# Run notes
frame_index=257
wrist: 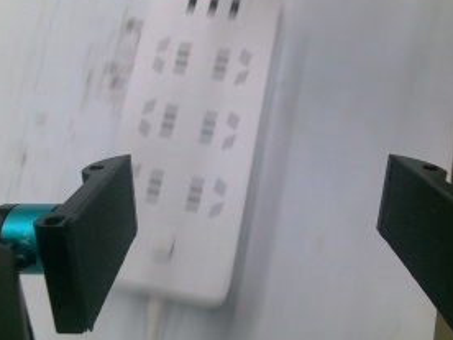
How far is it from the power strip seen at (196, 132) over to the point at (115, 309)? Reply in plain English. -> The power strip seen at (196, 132) and the point at (115, 309) sit about 0.129 m from each other.
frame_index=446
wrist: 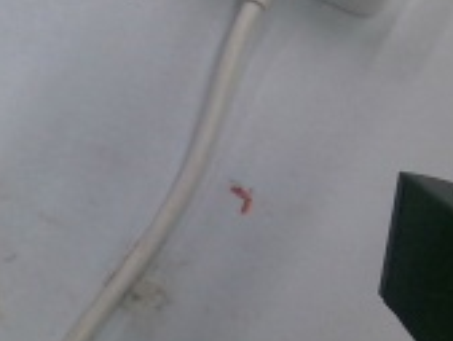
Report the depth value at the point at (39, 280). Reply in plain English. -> In camera coordinates, the point at (39, 280) has a depth of 0.221 m.
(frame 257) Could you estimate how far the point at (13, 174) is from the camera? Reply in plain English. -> The point at (13, 174) is at a depth of 0.253 m.
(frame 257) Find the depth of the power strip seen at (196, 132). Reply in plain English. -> The estimated depth of the power strip seen at (196, 132) from the camera is 0.220 m.
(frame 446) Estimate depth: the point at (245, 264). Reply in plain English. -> The estimated depth of the point at (245, 264) from the camera is 0.223 m.
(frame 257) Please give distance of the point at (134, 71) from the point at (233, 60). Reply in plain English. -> The vector from the point at (134, 71) to the point at (233, 60) has a length of 0.065 m.
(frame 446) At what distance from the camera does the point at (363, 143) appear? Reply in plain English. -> The point at (363, 143) is at a depth of 0.229 m.
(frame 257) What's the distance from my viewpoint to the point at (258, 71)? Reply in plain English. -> Looking through the camera, the point at (258, 71) is about 0.224 m away.
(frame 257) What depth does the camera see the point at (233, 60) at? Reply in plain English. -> The depth of the point at (233, 60) is 0.226 m.
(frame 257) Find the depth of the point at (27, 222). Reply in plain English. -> The z-distance from the camera to the point at (27, 222) is 0.079 m.
